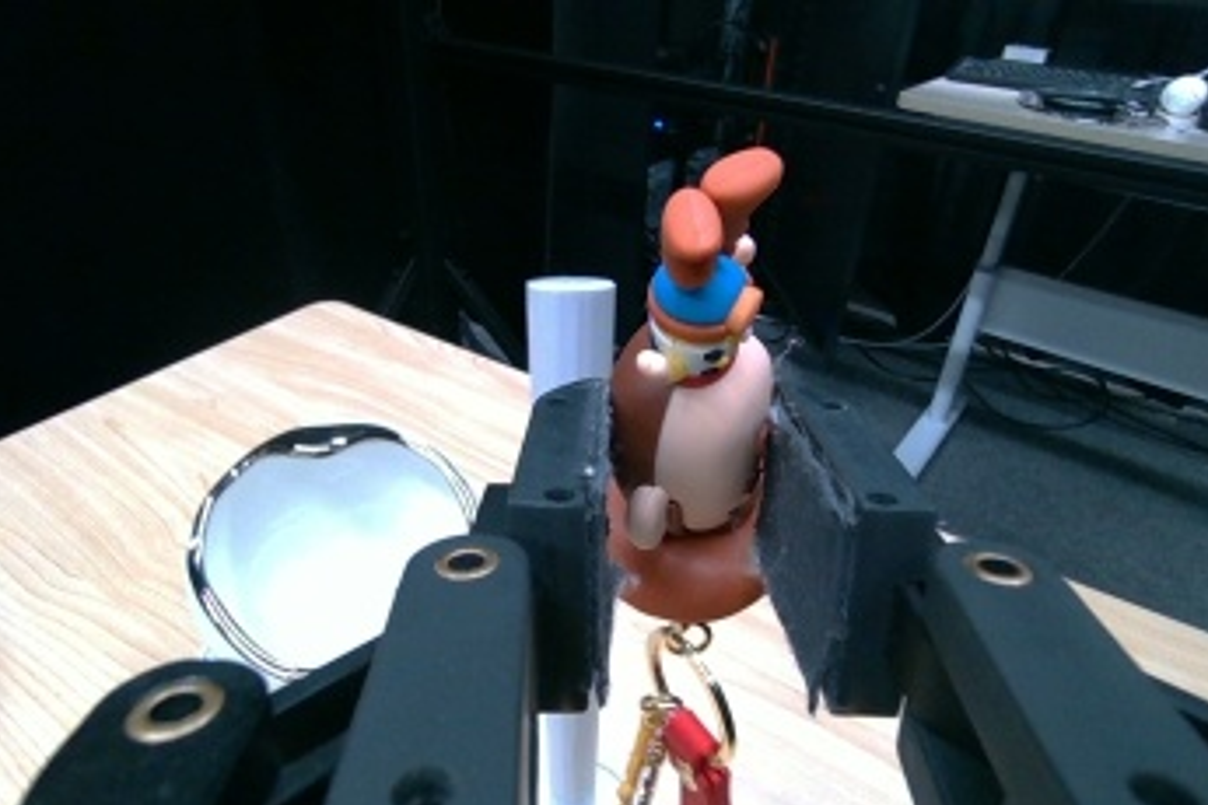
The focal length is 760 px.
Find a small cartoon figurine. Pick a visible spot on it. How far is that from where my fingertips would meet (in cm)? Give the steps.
Where the fingertips would meet: pixel (685, 463), depth ≈ 11.2 cm
Small cartoon figurine: pixel (691, 376), depth ≈ 9.2 cm
Forward = object depth - fingertip depth = 9.2 - 11.2 = -2.0 cm
Right of the fingertips ≈ -0.1 cm
Down from the fingertips ≈ -1.2 cm
Total distance = √(forward² + right² + down²) = √((-2.0)² + (-0.1)² + (-1.2)²) = 2.3 cm
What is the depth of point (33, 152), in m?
0.92
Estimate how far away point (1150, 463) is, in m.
1.62
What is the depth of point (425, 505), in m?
0.38
